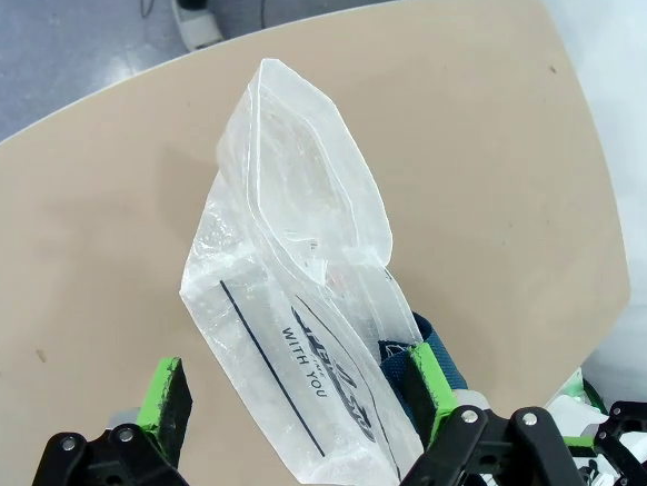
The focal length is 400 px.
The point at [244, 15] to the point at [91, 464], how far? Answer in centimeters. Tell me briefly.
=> About 145.3 cm.
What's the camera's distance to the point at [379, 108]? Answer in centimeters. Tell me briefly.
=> Somewhere near 39.9 cm.
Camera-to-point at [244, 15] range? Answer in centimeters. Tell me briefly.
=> It's 123.7 cm away.
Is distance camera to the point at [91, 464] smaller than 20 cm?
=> yes
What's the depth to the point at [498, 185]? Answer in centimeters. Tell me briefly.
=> Its depth is about 46.0 cm.
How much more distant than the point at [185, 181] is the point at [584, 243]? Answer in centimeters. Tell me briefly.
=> It's 20.2 cm deeper.
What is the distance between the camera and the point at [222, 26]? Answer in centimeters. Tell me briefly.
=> About 121.3 cm from the camera.
